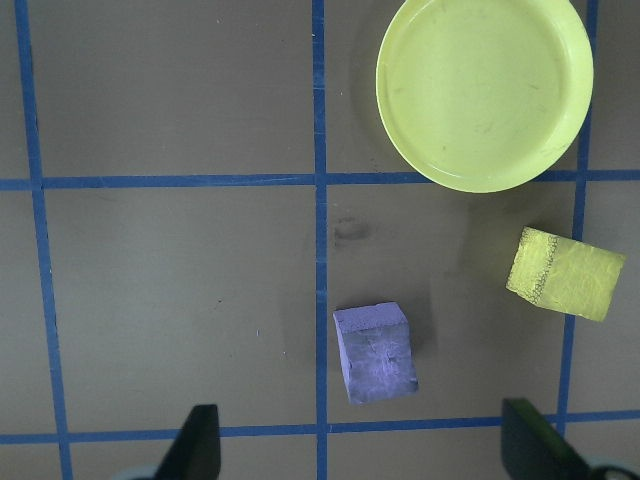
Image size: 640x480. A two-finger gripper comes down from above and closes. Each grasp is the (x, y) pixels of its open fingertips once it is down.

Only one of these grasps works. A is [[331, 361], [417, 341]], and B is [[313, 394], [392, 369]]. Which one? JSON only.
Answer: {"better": "A", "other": "finger_hits_object"}

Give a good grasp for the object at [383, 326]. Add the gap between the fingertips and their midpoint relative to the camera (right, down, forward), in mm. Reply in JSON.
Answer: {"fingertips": [[331, 355], [417, 341]], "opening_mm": 76, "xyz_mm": [44, 95, 401]}

